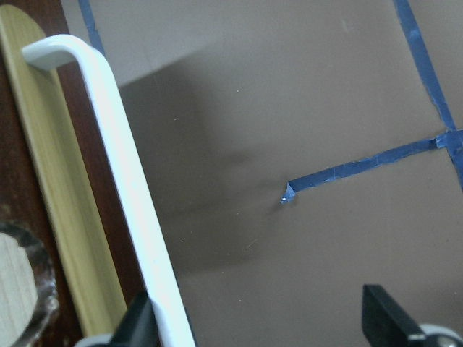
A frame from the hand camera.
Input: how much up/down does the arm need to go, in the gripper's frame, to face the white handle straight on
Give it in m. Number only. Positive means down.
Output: -0.116
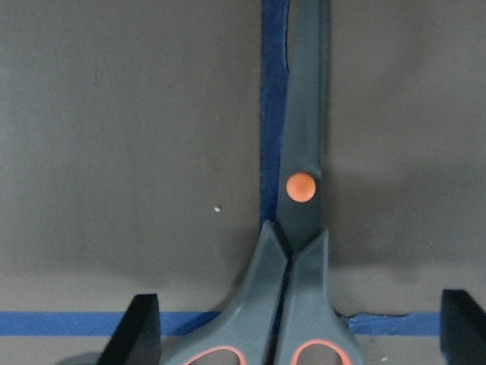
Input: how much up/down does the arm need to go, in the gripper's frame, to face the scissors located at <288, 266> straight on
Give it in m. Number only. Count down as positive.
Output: -0.008
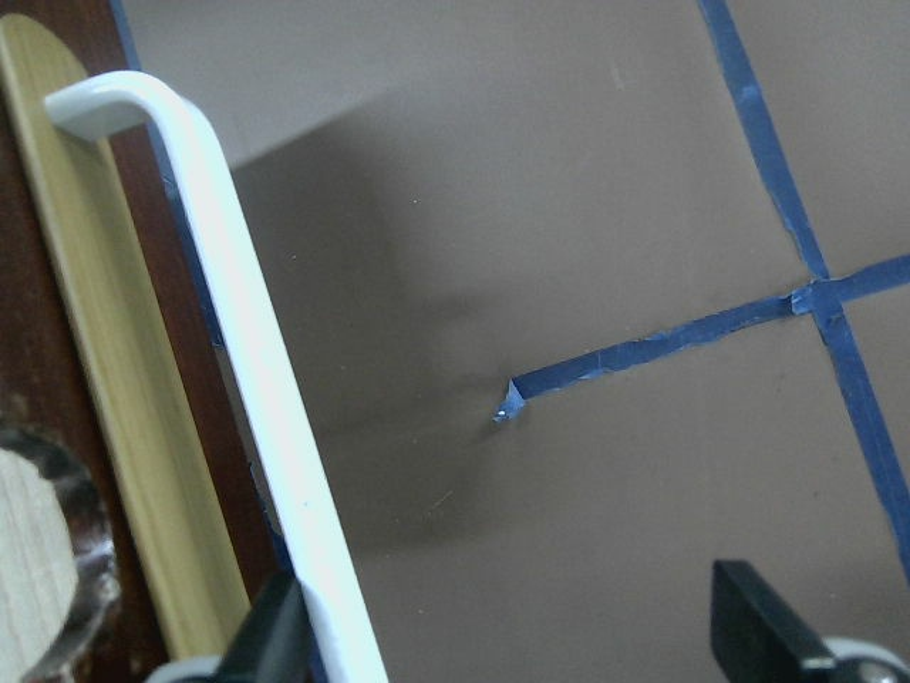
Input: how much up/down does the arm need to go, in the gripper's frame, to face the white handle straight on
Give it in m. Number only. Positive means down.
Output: -0.117
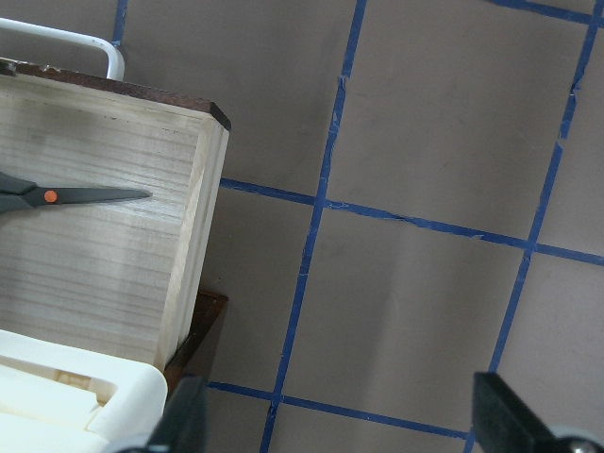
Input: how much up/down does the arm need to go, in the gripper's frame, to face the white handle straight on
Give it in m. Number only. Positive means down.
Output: -0.166
